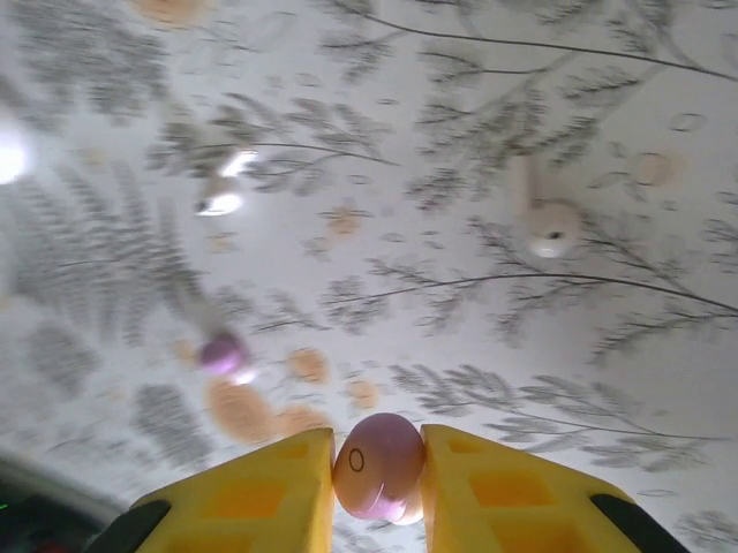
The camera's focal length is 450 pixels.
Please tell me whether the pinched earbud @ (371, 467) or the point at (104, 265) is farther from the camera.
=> The point at (104, 265), it's more distant.
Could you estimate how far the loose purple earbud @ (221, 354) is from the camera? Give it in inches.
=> That's 7.9 in.
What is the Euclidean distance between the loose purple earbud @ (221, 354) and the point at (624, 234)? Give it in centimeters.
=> The distance is about 16.5 cm.
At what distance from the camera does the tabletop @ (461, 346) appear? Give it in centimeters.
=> Approximately 16.4 cm.
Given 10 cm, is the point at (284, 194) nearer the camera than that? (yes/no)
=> No
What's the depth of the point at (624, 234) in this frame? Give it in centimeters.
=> The depth is 13.0 cm.
